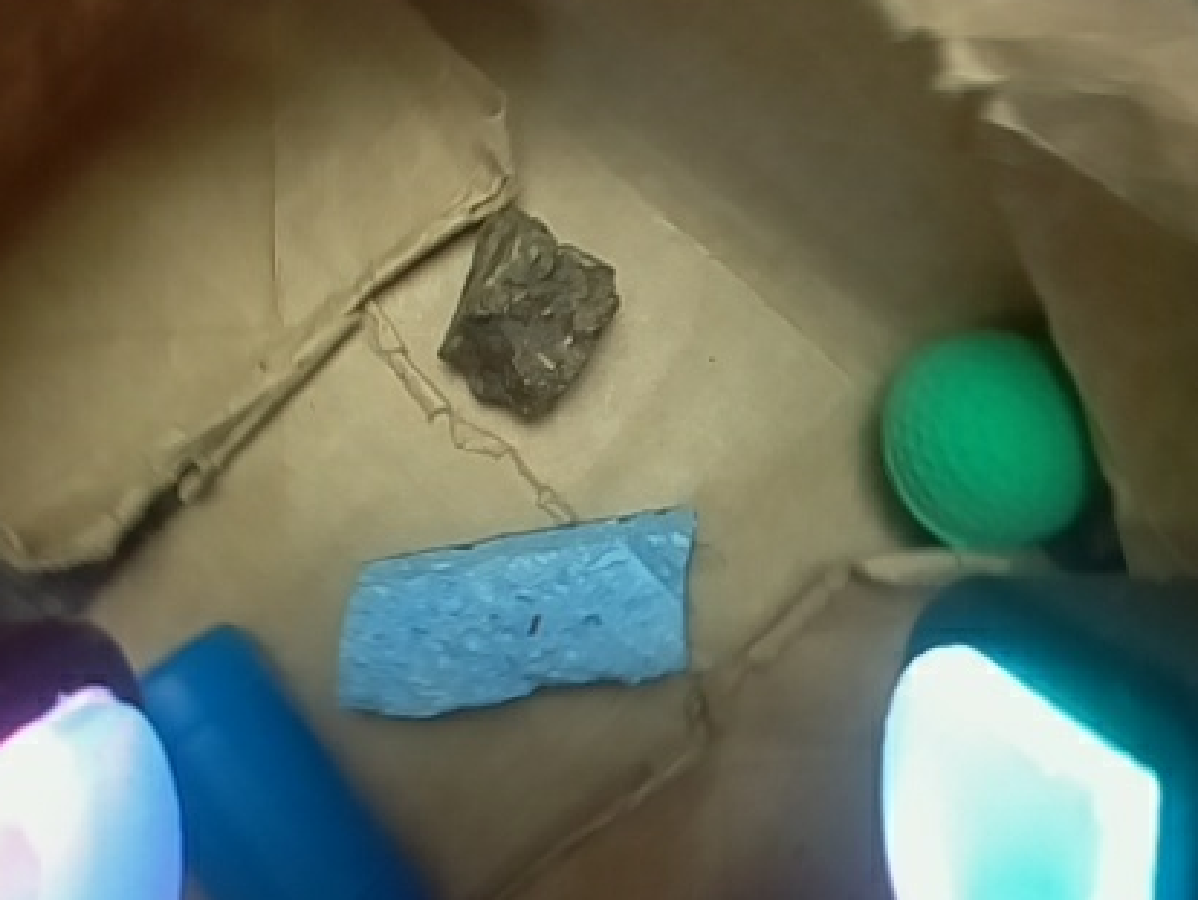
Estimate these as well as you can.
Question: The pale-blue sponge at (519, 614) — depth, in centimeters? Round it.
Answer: 18 cm

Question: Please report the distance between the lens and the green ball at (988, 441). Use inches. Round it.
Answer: 6 in

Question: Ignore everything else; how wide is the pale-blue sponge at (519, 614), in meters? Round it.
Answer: 0.03 m

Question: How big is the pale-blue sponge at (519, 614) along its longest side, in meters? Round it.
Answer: 0.06 m

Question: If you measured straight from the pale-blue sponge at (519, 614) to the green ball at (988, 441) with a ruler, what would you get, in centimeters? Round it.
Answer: 9 cm

